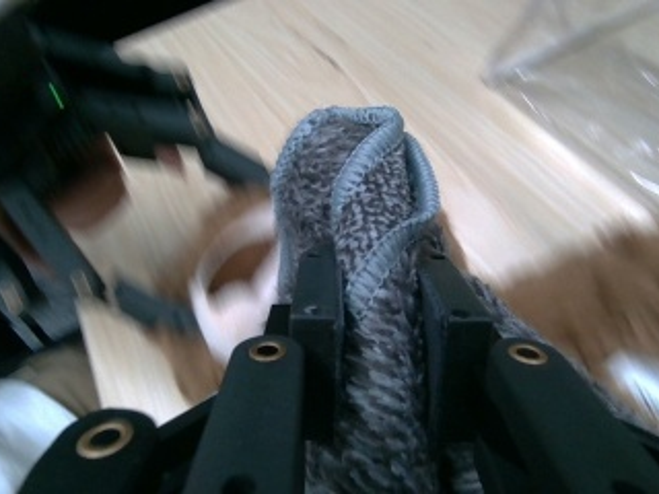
(1) Check which of the surface at (526, 365) and the surface at (291, 38) is farther from the camera.
Solution: the surface at (291, 38)
(2) Which of these is closer to the viewer: the surface at (524, 180) or the surface at (54, 283)?
Solution: the surface at (54, 283)
(3) Could you tell me how far apart the surface at (291, 38) and the surface at (524, 180) really are? (in inches)
Solution: 10.7 inches
(4) Between the surface at (526, 365) and the surface at (54, 283), how far is it? (in inches)
Solution: 6.3 inches
(5) What's the camera depth reading for the surface at (320, 136)? (in inches)
Solution: 5.2 inches
(6) Can you tell how far the surface at (198, 77) is from the camera? (in inches)
Solution: 16.7 inches
(7) How much is the distance from the surface at (198, 77) to the surface at (384, 457)? (in inches)
Solution: 16.6 inches
